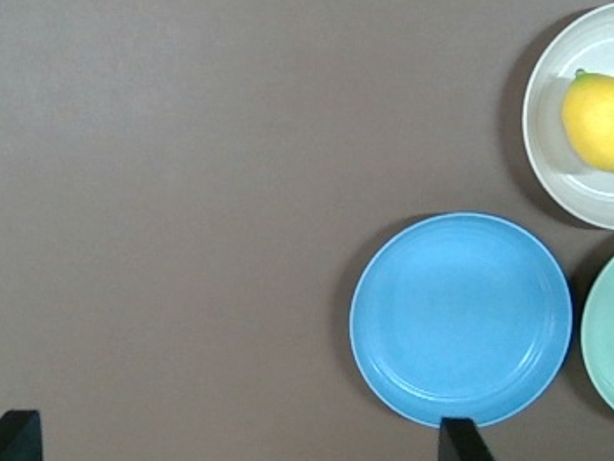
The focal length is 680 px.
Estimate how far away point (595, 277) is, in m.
0.616
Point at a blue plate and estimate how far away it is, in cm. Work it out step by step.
Pixel: (461, 305)
Edges: (350, 319), (571, 319)
Size in the image = 571 - 350 = 221 px
Actual size ≈ 19.6 cm
Distance = focal length · actual size / size in the image = 680 · 19.6 / 221 = 60.3 cm
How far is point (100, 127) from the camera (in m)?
0.601
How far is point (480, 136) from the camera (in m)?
0.602
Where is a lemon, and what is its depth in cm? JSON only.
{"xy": [604, 117], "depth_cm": 53.8}
